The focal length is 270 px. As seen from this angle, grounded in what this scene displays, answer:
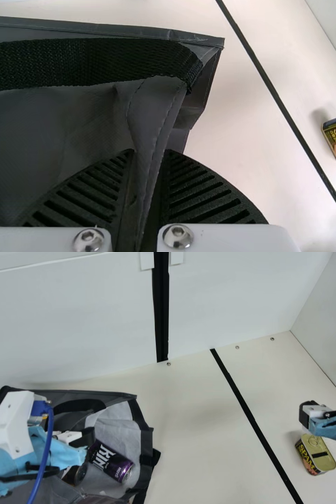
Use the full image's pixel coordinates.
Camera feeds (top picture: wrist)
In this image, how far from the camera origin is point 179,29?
19.72 inches

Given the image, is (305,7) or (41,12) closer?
(41,12)

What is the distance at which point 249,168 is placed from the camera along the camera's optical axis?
457 mm

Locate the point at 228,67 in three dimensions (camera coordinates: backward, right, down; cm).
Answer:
(-51.7, 11.6, -11.2)

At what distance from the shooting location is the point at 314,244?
18.12 inches

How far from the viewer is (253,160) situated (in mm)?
467

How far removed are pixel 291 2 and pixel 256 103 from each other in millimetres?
356

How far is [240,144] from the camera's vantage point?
0.467m

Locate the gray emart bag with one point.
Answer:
(10, 138)

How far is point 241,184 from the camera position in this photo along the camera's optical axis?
44.0cm

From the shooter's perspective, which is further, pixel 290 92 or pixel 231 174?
pixel 290 92

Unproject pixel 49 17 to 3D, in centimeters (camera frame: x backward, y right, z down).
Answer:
(-40.0, -17.8, -16.2)

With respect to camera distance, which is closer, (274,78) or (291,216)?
(291,216)

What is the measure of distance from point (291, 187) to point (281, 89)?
0.673 feet

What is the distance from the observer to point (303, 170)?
1.669 feet

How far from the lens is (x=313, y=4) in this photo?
0.712 meters

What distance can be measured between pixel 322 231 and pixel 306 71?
0.350 metres

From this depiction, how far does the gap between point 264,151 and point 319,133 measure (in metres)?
0.169
